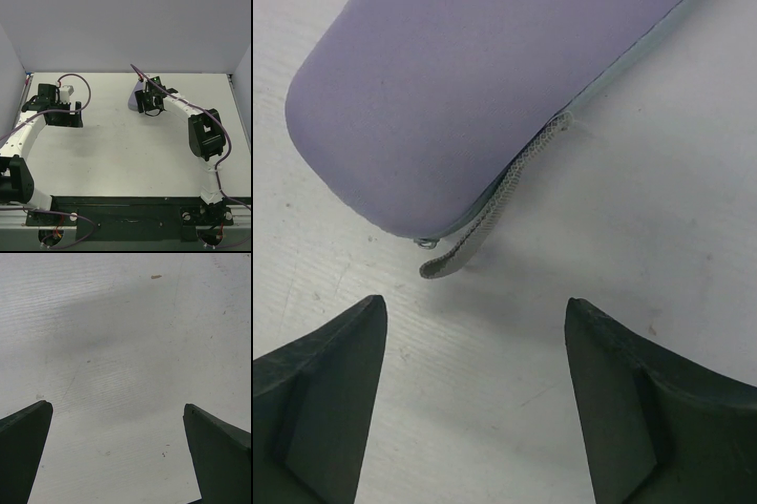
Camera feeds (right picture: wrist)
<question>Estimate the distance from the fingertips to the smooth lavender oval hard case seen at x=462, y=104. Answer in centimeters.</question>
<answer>around 6.4 centimeters</answer>
